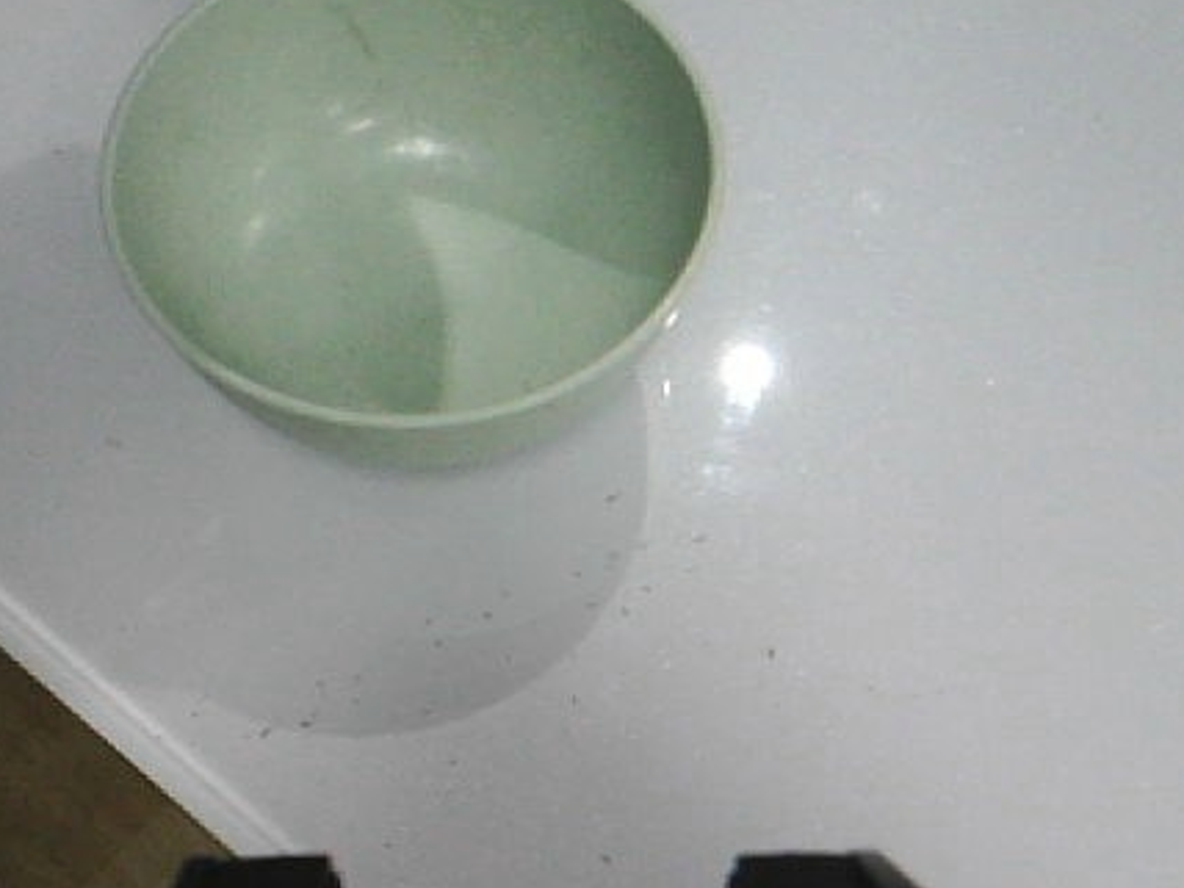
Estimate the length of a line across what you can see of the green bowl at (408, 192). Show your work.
Actual size ≈ 12.6 cm
Opposite edges: (106, 213), (709, 213)
Apparent size = 709 − 106 = 603 px
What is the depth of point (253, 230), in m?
0.333
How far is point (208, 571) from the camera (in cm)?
32.5
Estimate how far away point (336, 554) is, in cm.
32.6
